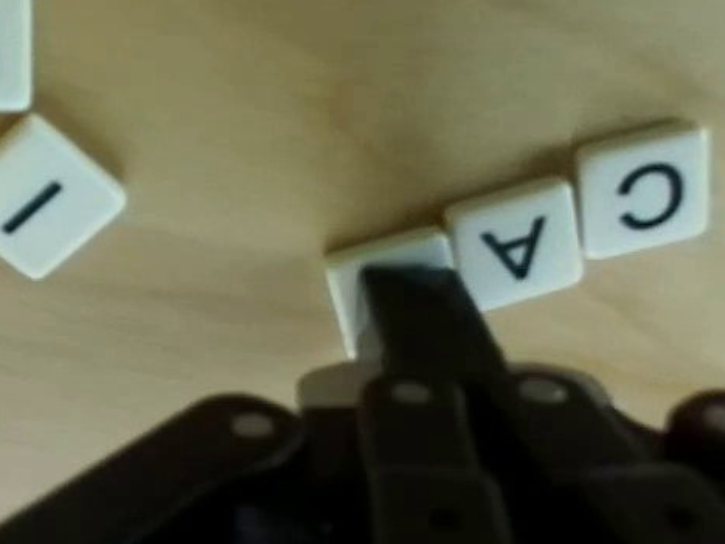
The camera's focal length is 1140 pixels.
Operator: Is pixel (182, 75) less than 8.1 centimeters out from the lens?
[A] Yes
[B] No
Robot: [B]
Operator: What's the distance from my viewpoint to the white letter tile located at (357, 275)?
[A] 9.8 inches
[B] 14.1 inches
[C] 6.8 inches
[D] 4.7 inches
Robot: [C]
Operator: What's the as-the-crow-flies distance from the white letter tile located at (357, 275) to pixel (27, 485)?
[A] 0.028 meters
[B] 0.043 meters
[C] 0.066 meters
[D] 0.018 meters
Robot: [C]
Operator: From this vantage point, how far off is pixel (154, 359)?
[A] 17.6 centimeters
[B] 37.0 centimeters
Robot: [A]
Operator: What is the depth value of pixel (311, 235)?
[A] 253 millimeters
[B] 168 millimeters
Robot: [B]
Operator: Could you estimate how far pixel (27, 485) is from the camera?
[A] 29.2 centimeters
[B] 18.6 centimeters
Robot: [B]
